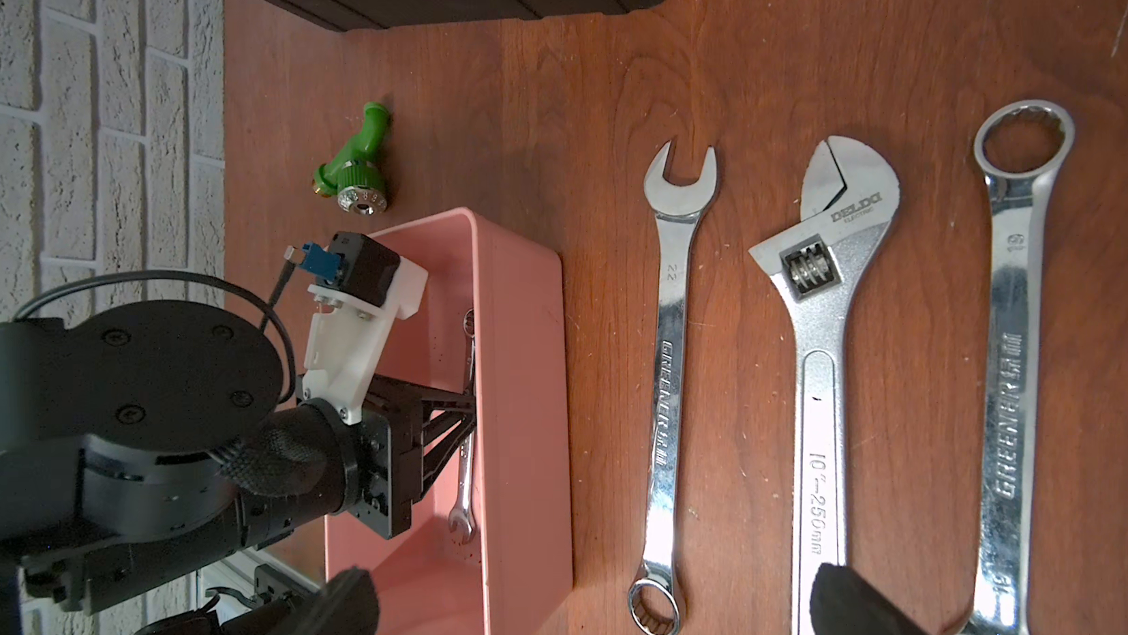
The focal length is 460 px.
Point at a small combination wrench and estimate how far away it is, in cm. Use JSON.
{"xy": [679, 204], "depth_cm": 25.0}
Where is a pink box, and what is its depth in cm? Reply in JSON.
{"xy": [465, 599], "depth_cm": 30.9}
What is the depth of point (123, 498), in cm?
15.0
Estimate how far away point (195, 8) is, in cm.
64.1
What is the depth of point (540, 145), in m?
0.312
